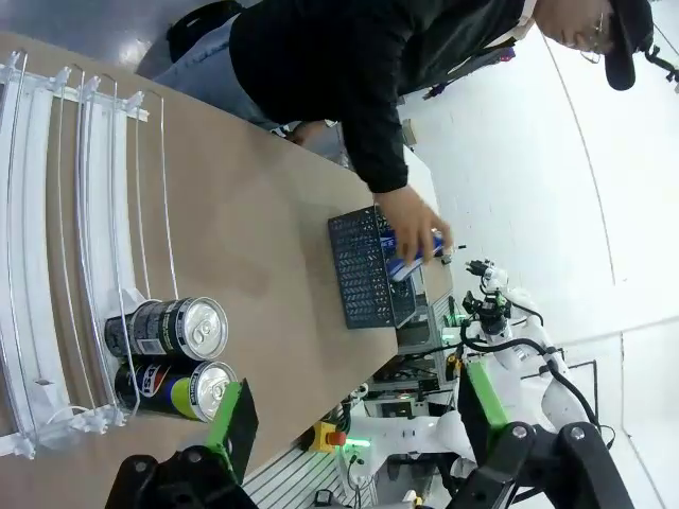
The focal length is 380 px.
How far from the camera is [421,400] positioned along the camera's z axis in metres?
3.006

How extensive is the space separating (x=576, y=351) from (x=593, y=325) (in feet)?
1.124

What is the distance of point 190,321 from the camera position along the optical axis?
30.1 centimetres

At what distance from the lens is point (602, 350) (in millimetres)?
3450

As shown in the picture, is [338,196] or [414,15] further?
[338,196]

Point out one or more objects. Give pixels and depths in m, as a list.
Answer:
- dispenser (64, 212): 0.325 m

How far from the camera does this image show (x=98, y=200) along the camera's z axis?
14.48 inches

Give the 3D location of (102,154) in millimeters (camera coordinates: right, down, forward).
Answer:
(-290, -142, 375)

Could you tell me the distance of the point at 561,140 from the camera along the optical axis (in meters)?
3.594

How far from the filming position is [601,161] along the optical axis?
11.166 feet

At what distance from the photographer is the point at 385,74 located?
56.6cm

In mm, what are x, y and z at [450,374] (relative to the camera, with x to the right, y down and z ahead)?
(810, 791, 2871)

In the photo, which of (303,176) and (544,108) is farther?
(544,108)

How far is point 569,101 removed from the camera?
138.28 inches

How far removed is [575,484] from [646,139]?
4.674m

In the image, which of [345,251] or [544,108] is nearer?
[345,251]

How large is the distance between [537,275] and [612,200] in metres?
1.193

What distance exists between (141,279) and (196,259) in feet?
0.342
